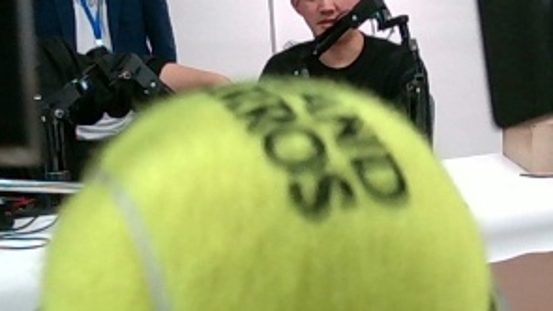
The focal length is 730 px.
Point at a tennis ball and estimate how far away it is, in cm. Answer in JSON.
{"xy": [269, 236], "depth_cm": 8.8}
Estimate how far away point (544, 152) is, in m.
1.33
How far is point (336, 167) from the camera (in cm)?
9.4
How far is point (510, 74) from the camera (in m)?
0.18
